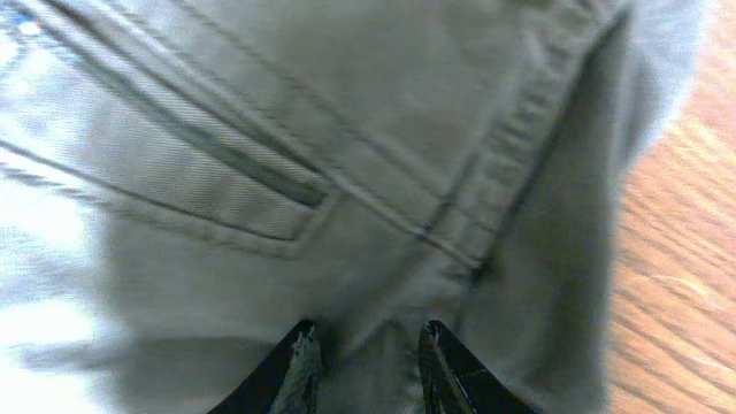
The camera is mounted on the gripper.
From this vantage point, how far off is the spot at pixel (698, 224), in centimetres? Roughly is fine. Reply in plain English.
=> Seen from the camera, the spot at pixel (698, 224) lies at a depth of 14 cm.
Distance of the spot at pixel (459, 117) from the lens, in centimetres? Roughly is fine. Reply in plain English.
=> The z-distance from the camera to the spot at pixel (459, 117) is 12 cm.
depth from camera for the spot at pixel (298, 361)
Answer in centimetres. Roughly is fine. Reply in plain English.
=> The camera is separated from the spot at pixel (298, 361) by 7 cm.
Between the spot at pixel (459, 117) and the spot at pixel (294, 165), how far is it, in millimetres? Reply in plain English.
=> The distance of the spot at pixel (294, 165) from the spot at pixel (459, 117) is about 52 mm.
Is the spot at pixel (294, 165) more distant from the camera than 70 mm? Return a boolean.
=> True
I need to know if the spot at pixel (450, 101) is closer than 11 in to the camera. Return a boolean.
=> True
